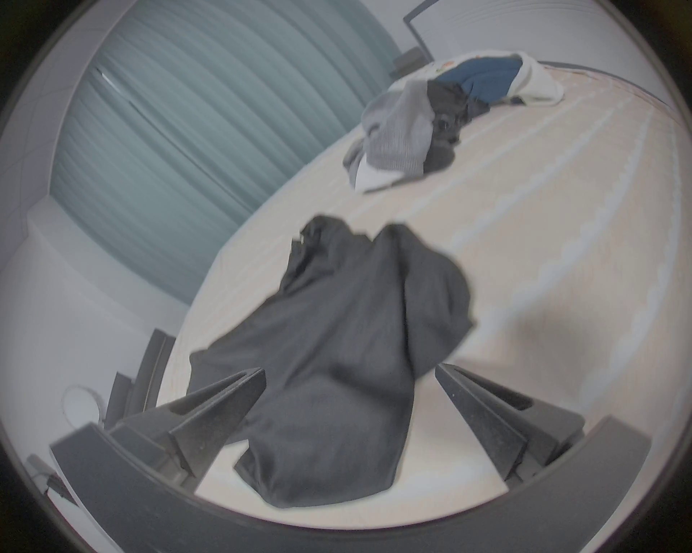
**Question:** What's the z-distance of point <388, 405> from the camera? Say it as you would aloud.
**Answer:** Twelve centimetres.

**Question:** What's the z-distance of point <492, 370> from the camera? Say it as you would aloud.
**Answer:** Nine centimetres.

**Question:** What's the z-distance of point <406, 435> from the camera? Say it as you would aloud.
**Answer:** Ten centimetres.

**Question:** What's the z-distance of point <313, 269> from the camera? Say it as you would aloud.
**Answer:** Twenty-six centimetres.

